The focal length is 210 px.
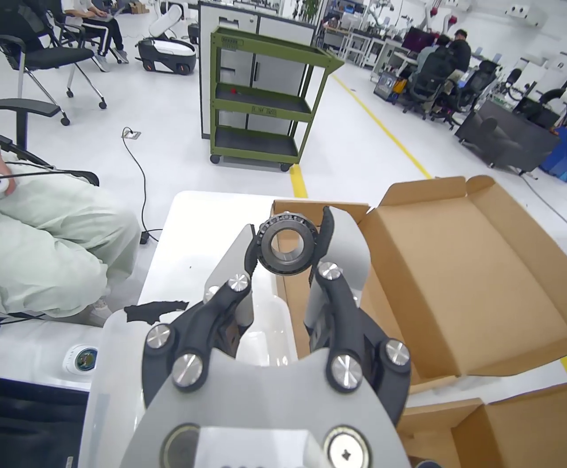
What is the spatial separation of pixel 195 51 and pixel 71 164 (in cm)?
232.6

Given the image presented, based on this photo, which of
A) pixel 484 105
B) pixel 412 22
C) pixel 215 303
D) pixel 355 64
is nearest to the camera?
pixel 215 303

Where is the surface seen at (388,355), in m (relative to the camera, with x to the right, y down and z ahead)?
(0.035, 0.041, 0.064)

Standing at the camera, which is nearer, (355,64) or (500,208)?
(500,208)

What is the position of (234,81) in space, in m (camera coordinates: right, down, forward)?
(-0.278, -0.967, 1.398)

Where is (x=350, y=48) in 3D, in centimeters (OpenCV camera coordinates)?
(154.9, -366.8, 420.8)

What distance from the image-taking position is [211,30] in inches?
46.16

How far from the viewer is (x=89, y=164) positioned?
1.313 metres

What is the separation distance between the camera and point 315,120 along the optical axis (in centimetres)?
227.7

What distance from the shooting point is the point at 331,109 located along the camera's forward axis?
2.608m

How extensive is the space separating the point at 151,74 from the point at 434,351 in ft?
11.307

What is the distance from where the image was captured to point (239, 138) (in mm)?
1553

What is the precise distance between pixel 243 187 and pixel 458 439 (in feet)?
4.527

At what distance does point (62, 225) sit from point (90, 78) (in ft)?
8.844

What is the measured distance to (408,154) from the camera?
2.187 meters

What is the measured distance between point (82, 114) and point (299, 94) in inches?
70.33

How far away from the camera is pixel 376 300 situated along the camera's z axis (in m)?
0.368

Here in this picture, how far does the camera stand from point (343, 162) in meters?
1.812

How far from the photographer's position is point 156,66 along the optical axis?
248.7 centimetres

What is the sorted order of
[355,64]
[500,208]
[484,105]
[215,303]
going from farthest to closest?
[355,64]
[484,105]
[500,208]
[215,303]

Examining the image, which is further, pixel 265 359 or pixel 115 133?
pixel 115 133

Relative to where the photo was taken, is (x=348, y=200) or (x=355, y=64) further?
(x=355, y=64)

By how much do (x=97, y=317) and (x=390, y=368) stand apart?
92.2 cm
